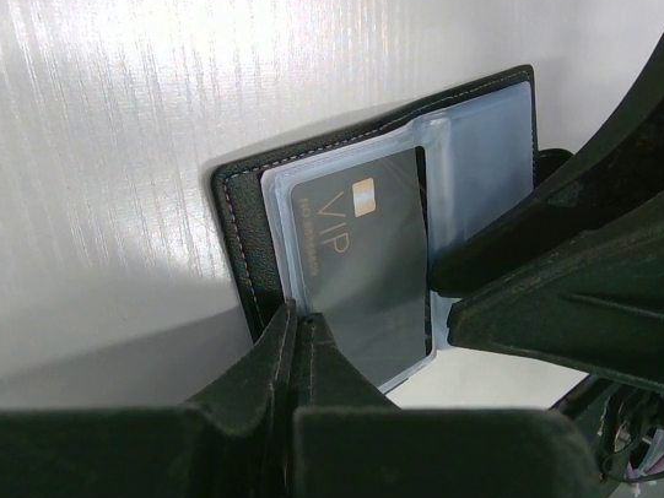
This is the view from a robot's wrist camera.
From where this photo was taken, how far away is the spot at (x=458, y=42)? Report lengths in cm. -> I'd estimate 17.9 cm.
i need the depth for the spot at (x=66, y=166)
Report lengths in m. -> That's 0.106 m.
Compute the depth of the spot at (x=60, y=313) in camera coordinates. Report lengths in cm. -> Looks like 11.0 cm.
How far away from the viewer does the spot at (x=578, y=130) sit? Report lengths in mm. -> 251 mm, roughly.
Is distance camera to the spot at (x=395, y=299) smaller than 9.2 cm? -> No
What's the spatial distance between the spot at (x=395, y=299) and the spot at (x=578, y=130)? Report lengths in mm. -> I'd say 155 mm.
